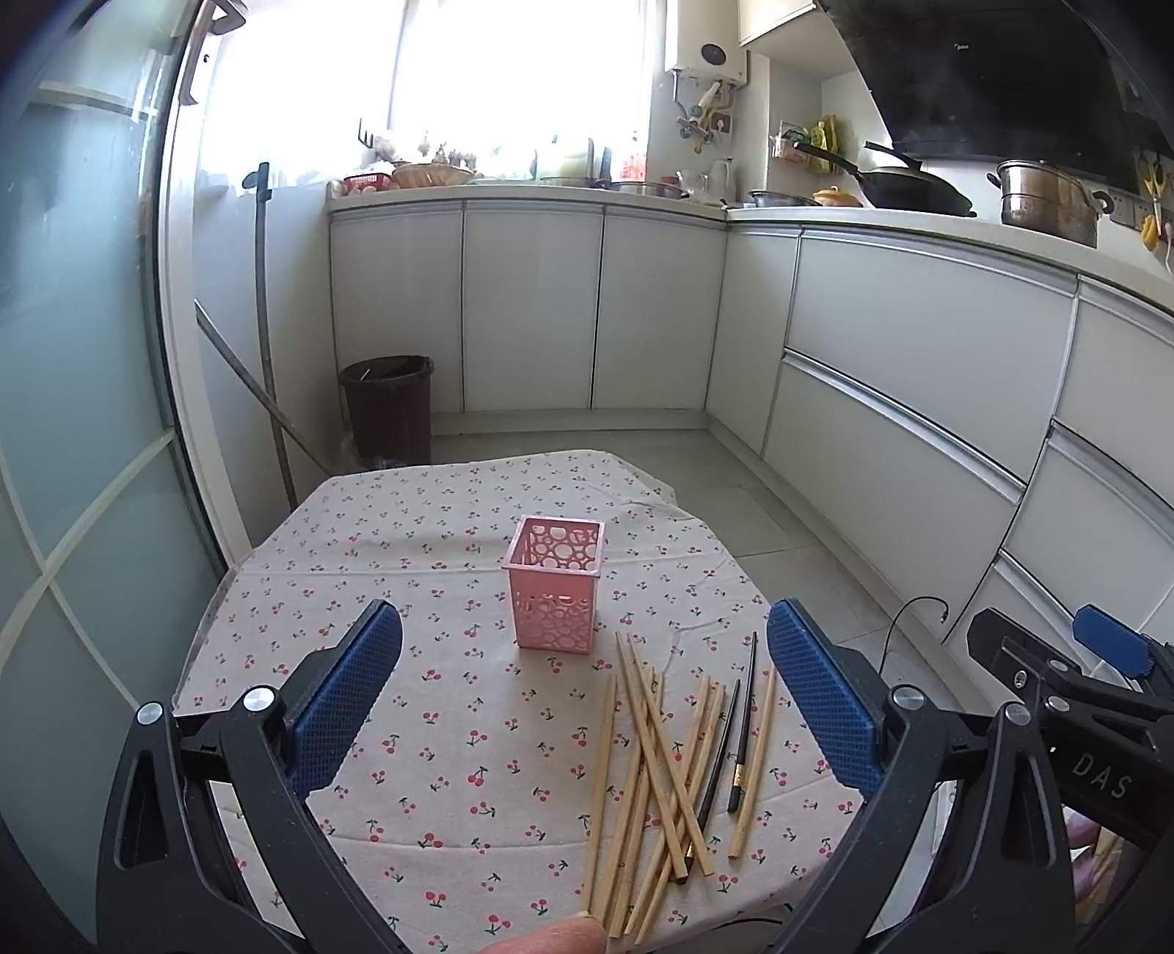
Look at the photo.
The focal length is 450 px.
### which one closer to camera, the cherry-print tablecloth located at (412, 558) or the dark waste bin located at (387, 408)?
cherry-print tablecloth

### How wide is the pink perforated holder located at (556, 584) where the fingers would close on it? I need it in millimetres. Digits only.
72

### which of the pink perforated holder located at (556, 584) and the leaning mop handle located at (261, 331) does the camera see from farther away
leaning mop handle

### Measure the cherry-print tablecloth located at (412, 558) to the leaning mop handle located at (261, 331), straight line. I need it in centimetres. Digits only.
49.5

